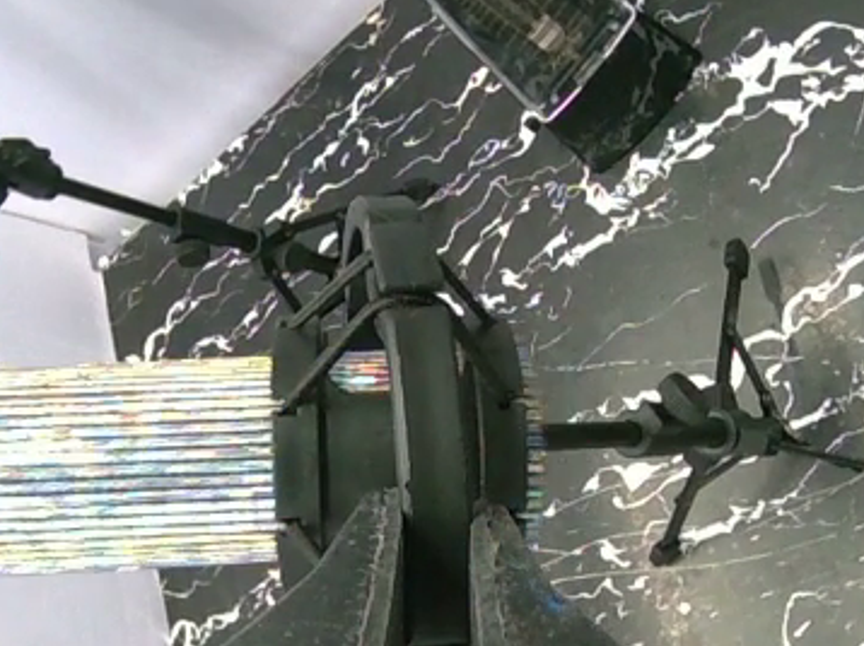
> If a sensor reports each object's distance from the lens in meters, which reading would be higher, the microphone or the clip?
A. the clip
B. the microphone
B. the microphone
> If this photo were flipped top to bottom, would the clip appear to the left or right of the microphone?
A. left
B. right
A. left
> Sweeping the clip closer to the microphone: fingers go on which side of the clip, left or right, in the camera view?
A. right
B. left
B. left
> Sorting by position in the frame with the highest in the image listed first, which of the microphone or the clip comes first?
A. the microphone
B. the clip
A. the microphone
> A gripper starting at the camera moves straight at a fixed speed. Which of the clip or the microphone takes less time to reach?
A. the clip
B. the microphone
A. the clip
> If the image were displayed upside down on a monitor, which of the clip or the microphone would a viewer see further down the screen?
A. the clip
B. the microphone
B. the microphone
